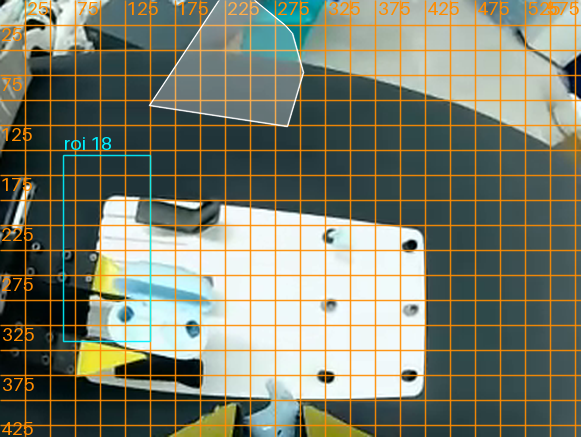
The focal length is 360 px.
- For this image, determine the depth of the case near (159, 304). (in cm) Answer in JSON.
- {"estimate_cm": 16.1}
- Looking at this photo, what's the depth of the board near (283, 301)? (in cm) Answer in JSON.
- {"estimate_cm": 29.4}
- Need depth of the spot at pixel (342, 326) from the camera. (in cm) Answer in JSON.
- {"estimate_cm": 29.7}
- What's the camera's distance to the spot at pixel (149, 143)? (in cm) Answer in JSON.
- {"estimate_cm": 32.6}
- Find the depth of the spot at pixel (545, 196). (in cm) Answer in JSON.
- {"estimate_cm": 43.0}
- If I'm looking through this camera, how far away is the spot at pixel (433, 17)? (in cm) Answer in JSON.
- {"estimate_cm": 178.9}
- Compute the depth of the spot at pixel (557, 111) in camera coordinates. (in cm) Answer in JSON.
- {"estimate_cm": 176.6}
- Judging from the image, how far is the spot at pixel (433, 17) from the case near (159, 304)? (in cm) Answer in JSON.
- {"estimate_cm": 223.3}
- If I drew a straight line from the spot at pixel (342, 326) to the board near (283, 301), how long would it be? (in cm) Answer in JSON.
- {"estimate_cm": 5.5}
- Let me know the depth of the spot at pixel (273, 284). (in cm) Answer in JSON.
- {"estimate_cm": 29.7}
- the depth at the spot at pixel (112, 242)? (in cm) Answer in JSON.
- {"estimate_cm": 28.0}
